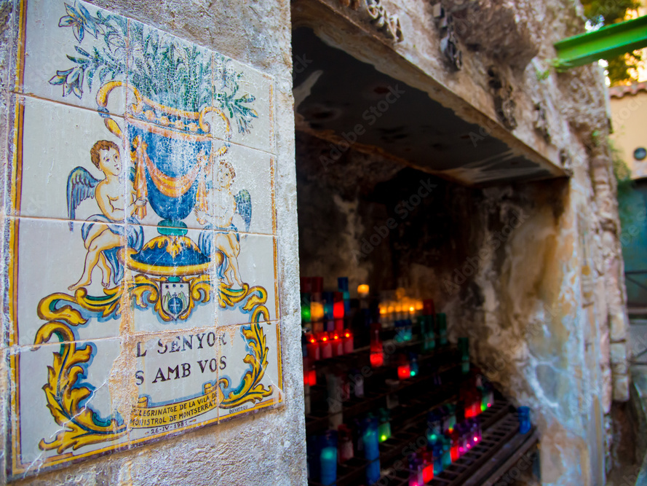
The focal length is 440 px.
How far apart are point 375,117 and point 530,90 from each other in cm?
116

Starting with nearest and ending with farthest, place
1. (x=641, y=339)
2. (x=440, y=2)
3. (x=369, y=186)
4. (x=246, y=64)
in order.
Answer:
(x=246, y=64)
(x=440, y=2)
(x=369, y=186)
(x=641, y=339)

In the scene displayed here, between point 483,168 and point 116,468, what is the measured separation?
9.49 feet

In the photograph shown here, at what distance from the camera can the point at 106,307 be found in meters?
0.68

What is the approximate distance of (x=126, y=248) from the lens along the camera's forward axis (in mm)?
714

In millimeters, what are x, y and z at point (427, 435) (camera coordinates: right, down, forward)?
(617, 1141, 2604)

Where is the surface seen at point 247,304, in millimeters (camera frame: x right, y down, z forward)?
(-155, 123, 874)

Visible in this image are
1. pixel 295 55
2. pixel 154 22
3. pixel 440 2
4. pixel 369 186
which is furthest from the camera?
pixel 369 186

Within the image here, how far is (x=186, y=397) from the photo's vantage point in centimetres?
77

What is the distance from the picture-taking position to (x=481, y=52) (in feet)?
6.84

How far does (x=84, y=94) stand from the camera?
27.3 inches

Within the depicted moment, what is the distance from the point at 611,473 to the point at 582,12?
3945 mm

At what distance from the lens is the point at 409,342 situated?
330cm

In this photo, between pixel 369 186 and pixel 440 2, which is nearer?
pixel 440 2

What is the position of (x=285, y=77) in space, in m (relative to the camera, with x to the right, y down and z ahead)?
(-0.09, -0.39, 1.04)

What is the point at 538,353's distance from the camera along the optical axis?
3.34 meters

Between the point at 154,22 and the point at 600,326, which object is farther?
the point at 600,326

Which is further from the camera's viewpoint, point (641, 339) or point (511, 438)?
point (641, 339)

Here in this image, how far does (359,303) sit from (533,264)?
1.40 meters

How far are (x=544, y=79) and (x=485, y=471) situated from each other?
8.02 ft

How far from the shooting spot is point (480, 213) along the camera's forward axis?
369 centimetres

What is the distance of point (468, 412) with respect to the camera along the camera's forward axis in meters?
3.09

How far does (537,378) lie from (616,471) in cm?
160
